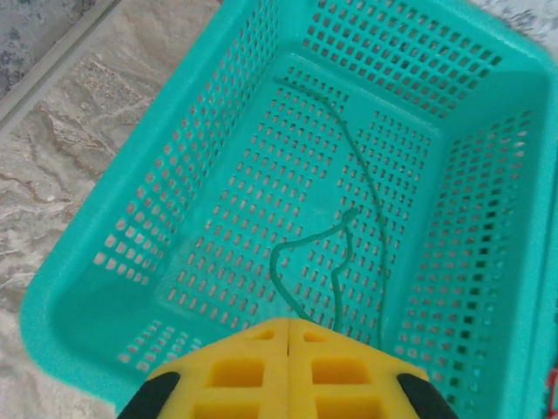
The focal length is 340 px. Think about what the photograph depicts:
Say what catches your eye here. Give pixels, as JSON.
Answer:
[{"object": "green wire", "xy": [360, 162]}]

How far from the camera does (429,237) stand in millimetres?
310

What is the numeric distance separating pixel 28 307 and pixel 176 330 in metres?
0.105

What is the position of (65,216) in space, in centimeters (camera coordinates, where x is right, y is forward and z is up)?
(-17.1, 26.6, -0.5)

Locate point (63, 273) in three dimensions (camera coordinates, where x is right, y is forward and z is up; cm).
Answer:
(-10.5, 16.1, -3.0)

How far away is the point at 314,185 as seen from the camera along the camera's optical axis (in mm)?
316

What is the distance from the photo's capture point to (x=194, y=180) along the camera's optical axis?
26.6 centimetres

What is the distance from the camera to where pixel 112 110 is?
0.990 ft

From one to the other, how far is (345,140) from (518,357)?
8.70 inches

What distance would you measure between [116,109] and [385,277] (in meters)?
0.282

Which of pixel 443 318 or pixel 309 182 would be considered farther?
pixel 309 182

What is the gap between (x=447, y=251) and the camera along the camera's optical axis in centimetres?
28.4

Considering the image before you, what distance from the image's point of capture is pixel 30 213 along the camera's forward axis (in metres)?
0.262

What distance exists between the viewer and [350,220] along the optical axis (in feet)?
1.028

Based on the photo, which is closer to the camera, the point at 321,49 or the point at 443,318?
the point at 443,318

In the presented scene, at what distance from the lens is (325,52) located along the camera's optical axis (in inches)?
13.61

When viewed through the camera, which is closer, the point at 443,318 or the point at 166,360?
the point at 166,360

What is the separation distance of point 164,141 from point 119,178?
0.116 ft
